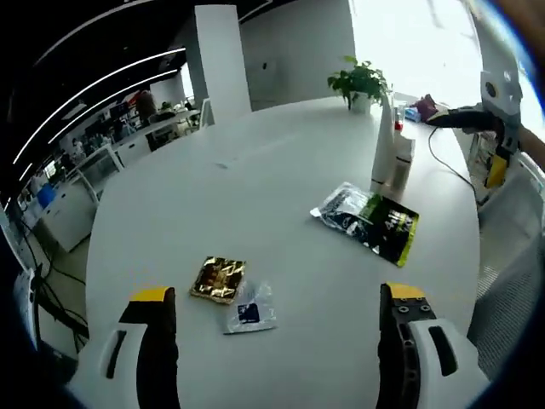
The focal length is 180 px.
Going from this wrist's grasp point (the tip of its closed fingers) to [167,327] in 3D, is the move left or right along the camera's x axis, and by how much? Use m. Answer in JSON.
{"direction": "left", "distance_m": 0.050}

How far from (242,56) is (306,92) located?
1227 millimetres

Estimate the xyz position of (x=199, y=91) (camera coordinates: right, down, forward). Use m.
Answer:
(-1.209, -1.760, 2.233)

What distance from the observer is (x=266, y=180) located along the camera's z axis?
37.1 centimetres

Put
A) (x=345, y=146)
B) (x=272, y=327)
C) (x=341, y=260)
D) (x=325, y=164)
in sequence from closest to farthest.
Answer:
(x=272, y=327) < (x=341, y=260) < (x=325, y=164) < (x=345, y=146)

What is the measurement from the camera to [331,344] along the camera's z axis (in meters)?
0.133

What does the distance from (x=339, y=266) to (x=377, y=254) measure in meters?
0.057

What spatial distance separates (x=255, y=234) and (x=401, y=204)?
0.851 feet

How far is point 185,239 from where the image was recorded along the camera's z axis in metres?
0.266

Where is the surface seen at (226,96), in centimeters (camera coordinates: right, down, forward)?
(-78.1, -164.5, 233.5)

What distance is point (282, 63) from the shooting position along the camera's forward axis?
94.13 inches

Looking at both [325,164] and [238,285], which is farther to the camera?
[325,164]

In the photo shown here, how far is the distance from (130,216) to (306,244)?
40.8 cm

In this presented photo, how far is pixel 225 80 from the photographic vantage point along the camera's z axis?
218.4 centimetres

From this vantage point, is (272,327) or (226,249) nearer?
(272,327)

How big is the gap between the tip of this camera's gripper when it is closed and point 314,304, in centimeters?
8.6

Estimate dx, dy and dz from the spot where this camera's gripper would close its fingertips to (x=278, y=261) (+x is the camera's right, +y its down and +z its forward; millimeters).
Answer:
(4, 21, 98)

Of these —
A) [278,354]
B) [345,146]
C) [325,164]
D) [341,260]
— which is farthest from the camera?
[345,146]

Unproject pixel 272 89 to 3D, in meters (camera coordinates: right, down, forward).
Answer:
(-0.078, -2.099, 2.843)

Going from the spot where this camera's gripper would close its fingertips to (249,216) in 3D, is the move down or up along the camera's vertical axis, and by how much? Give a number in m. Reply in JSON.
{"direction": "up", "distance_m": 0.032}

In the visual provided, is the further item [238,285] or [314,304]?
[238,285]

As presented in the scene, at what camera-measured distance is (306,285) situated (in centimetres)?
19.1

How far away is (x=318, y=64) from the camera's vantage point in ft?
6.730

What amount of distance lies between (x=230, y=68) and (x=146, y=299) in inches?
119.32

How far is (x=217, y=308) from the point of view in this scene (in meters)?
0.175

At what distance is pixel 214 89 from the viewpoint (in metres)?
2.145
